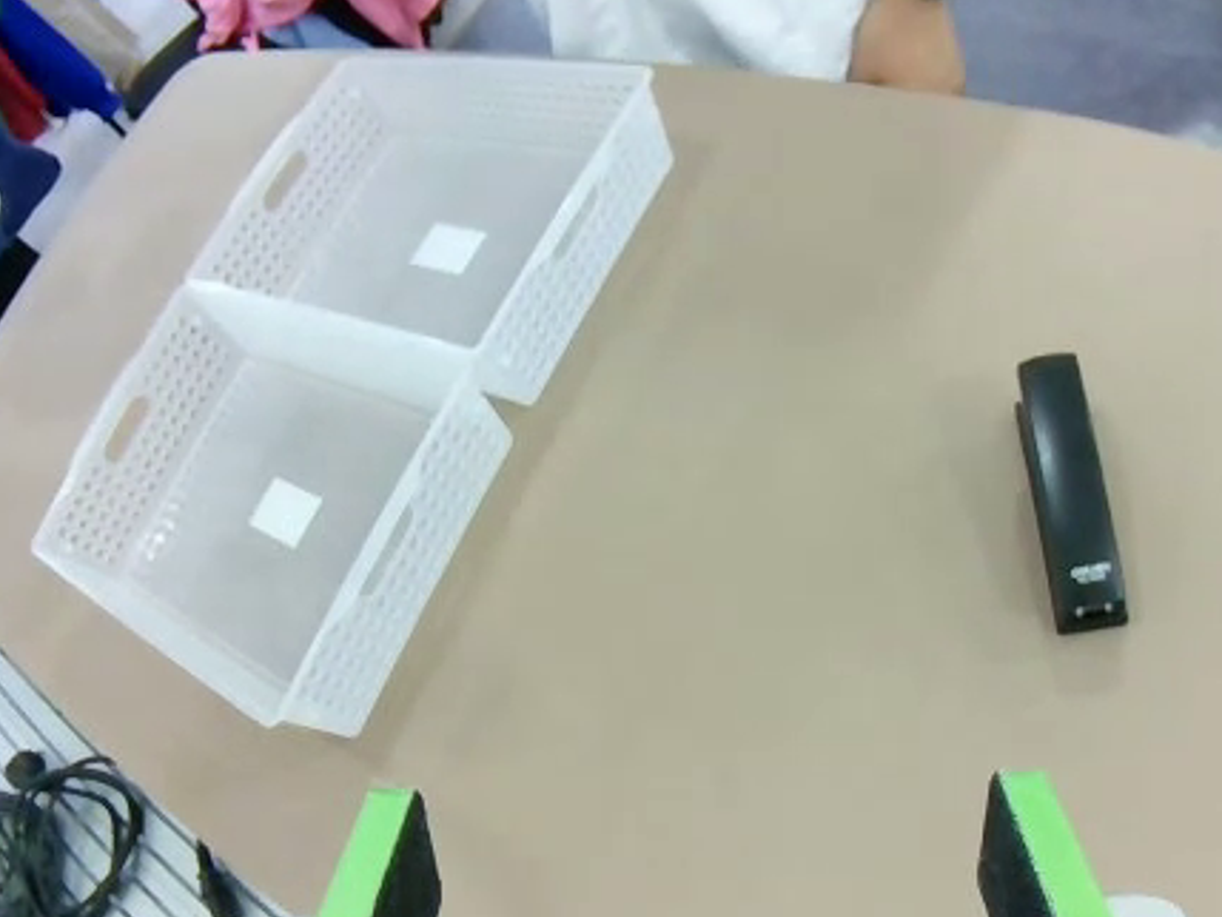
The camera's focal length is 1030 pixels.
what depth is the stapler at 42.1 cm
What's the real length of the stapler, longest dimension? 11.9 cm
